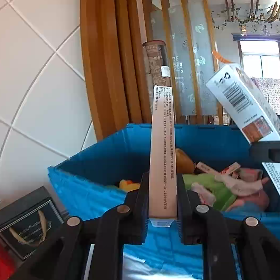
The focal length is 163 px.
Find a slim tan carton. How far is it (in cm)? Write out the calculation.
Location: (162, 150)
Endpoints: (150, 156), (176, 156)
Apparent span = 176 - 150 = 26 px
Real span ≈ 1.8 cm
Distance = focal length × real span / apparent span = 163 × 1.8 / 26 = 11.3 cm
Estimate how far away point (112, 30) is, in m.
0.74
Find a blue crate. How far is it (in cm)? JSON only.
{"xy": [88, 190], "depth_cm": 27.4}
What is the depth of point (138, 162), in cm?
68.6
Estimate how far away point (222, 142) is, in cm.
51.4
